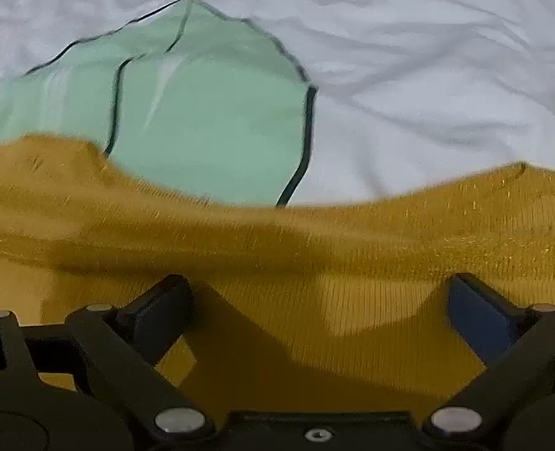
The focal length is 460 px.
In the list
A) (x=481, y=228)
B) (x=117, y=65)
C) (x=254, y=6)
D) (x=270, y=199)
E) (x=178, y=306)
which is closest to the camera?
(x=178, y=306)

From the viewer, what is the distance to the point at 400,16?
0.240 m

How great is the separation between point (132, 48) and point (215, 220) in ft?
0.543

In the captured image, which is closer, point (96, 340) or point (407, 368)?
point (96, 340)

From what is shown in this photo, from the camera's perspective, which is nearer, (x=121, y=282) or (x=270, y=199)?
(x=121, y=282)

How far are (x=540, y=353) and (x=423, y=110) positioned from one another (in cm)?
13.5

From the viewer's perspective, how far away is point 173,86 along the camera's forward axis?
0.207 m

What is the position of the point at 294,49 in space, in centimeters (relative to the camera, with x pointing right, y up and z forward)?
(0.8, 9.2, 23.6)

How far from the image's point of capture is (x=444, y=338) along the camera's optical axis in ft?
0.433

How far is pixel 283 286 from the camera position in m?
0.149

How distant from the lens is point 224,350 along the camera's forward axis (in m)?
0.141

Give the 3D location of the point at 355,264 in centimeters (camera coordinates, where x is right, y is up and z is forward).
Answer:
(2.4, -1.2, 14.6)

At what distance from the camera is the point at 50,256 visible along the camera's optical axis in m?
0.167

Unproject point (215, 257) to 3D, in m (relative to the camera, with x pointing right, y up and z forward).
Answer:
(-0.021, -0.011, 0.155)

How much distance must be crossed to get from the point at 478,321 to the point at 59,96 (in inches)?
9.05

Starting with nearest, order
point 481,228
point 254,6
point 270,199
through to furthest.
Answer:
1. point 481,228
2. point 270,199
3. point 254,6

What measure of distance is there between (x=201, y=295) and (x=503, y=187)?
0.113 metres

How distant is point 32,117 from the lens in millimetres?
237

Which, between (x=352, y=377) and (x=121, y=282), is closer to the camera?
(x=352, y=377)

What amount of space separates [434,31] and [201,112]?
133mm

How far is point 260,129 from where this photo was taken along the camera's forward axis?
7.52 inches

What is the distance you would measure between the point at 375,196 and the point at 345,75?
0.075 metres

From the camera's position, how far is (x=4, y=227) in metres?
0.179
